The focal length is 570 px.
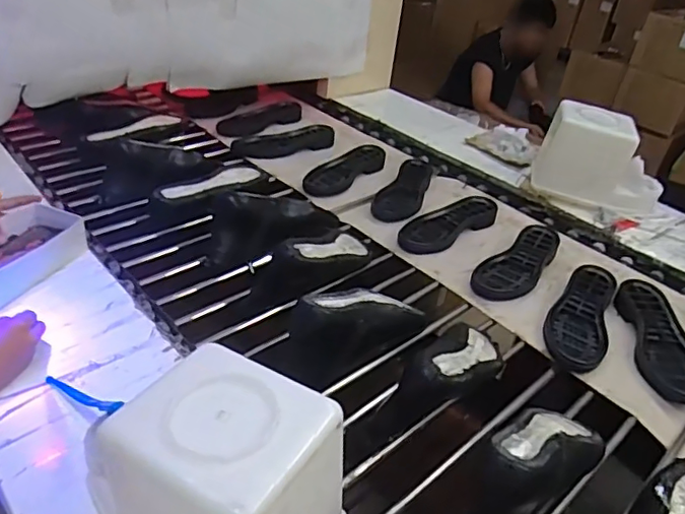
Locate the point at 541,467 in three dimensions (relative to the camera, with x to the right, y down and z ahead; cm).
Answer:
(19.4, 20.5, 56.3)

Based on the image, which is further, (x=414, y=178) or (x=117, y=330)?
(x=414, y=178)

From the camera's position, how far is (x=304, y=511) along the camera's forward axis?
1.470 feet

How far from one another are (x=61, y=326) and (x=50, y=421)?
16.9 centimetres

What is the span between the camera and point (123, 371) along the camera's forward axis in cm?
70.3

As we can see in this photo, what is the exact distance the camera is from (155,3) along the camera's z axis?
3.993 feet

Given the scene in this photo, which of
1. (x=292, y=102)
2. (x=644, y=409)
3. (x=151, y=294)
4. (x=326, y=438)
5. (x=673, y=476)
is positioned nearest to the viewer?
(x=326, y=438)

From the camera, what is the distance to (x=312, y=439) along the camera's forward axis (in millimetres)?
428

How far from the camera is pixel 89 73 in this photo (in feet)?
3.95

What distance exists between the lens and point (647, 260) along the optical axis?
3.641 ft

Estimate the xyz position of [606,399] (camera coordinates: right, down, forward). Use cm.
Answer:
(36.5, 19.7, 80.1)

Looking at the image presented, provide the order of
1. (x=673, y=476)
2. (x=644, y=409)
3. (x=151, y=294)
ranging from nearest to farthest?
(x=673, y=476), (x=644, y=409), (x=151, y=294)

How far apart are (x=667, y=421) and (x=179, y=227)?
823mm

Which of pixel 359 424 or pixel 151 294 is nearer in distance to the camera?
pixel 359 424

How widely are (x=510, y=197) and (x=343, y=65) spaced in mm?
663

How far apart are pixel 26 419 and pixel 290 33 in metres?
1.18

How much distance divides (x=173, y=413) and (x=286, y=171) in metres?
0.93

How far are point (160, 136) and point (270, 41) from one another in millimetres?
379

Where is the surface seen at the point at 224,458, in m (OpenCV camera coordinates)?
(-0.083, 0.141, 0.401)

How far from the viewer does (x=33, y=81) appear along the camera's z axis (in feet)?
3.69

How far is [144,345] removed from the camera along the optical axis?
2.435ft

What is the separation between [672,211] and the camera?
1.29 m

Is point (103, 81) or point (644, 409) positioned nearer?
point (644, 409)
